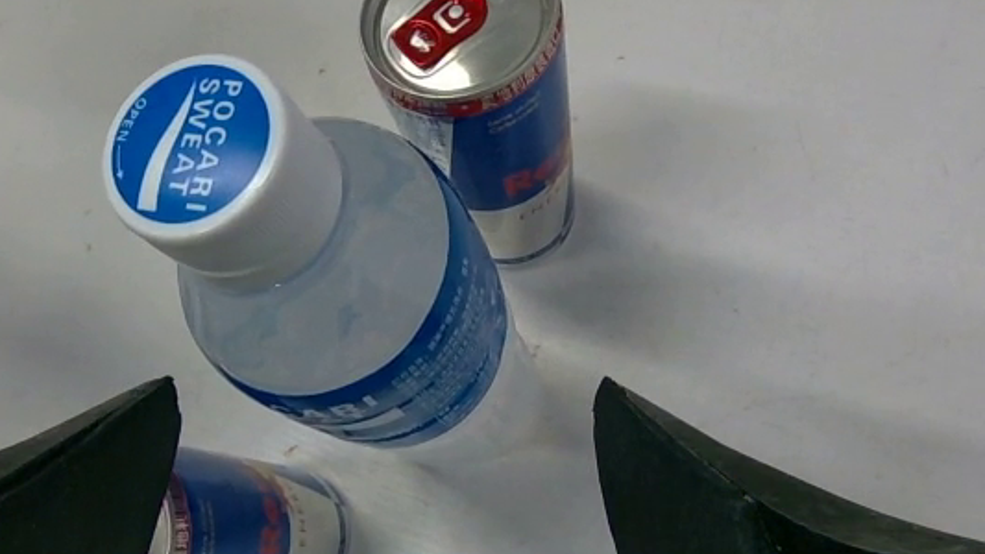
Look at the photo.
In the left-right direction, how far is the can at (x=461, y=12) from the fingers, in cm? I'd say 1.8 centimetres to the right.
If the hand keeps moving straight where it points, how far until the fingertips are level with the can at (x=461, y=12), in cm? 9.5 centimetres in the pointing direction.
